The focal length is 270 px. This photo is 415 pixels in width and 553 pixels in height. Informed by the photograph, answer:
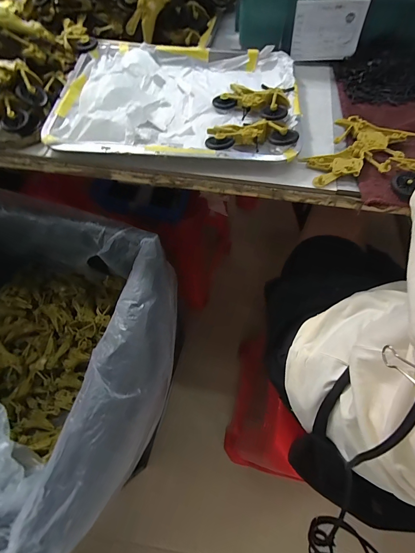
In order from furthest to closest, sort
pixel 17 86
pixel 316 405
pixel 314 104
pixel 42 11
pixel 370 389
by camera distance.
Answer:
1. pixel 42 11
2. pixel 314 104
3. pixel 17 86
4. pixel 316 405
5. pixel 370 389

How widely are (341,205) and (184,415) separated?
874 mm

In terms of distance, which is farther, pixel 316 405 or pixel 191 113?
pixel 191 113

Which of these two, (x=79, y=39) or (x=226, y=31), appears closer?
(x=79, y=39)

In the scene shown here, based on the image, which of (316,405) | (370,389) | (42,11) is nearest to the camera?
(370,389)

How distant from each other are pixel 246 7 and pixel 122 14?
8.76 inches

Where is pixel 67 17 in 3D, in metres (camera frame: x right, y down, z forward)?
(-0.258, -0.477, 0.502)

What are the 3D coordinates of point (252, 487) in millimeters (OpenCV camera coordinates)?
(151, 703, 908)

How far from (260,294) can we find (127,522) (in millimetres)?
849

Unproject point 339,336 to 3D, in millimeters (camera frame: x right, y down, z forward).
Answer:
(174, 79, 359)

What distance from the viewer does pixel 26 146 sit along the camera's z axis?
1.283 ft

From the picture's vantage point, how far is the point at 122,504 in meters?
0.782

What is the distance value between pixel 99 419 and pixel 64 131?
1.265 ft

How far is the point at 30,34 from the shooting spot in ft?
1.327

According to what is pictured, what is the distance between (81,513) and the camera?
0.960 ft

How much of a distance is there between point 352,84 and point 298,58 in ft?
0.371

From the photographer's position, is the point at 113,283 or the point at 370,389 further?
the point at 113,283

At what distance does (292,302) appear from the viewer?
44.3cm

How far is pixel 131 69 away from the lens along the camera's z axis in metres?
0.431

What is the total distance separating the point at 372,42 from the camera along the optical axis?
46.6 centimetres

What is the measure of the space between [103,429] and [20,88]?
1.523 feet

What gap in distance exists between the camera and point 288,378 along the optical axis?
380 millimetres

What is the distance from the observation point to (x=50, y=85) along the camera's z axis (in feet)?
1.440
